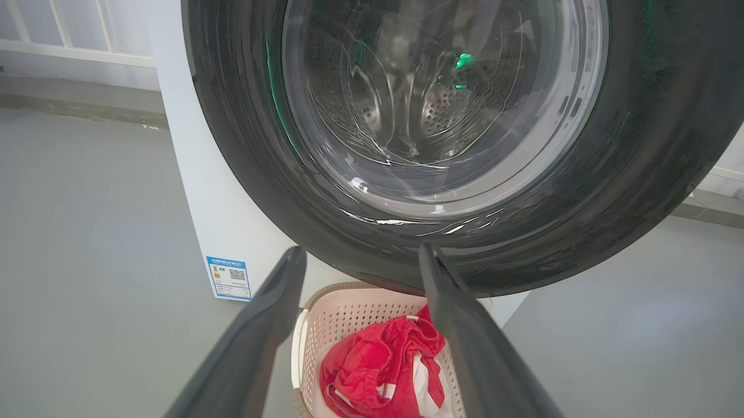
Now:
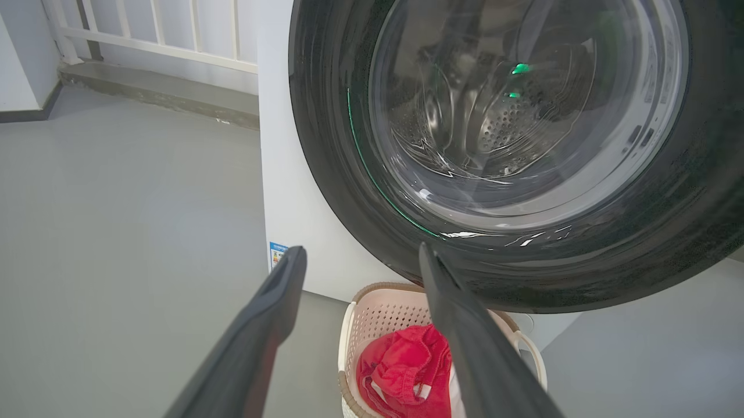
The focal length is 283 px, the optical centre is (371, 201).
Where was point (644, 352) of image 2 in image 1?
[595, 312]
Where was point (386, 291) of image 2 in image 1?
[341, 292]
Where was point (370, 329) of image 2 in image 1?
[330, 333]
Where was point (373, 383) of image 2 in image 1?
[336, 391]
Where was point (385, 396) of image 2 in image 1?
[350, 401]
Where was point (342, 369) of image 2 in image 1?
[296, 386]
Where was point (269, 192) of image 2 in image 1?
[196, 201]
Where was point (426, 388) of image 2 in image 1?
[391, 386]
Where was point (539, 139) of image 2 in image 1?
[479, 118]
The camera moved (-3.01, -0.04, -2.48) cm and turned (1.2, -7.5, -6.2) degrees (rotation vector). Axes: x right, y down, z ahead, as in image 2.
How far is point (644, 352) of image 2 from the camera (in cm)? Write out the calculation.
Match in image 1: (595, 312)
Lens distortion: too large to triangulate
Estimated depth ~ 58.4 cm
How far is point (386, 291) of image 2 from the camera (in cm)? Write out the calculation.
Match in image 1: (341, 292)
Lens distortion: small
With the camera's turn undone = (341, 292) rotated by (-1.2, 7.5, 6.2) degrees = (368, 296)
Shift in x = 368 - 386 = -18 px
Pixels from centre = 368 - 371 = -3 px
Depth = (focal length * move right - pixels from centre * move ahead) / shift = (283 * (-3.01) - (-3) * (-2.48)) / (-18) = (-851.83 - 7.44) / (-18) = -859.27 / (-18) = 47.7 cm
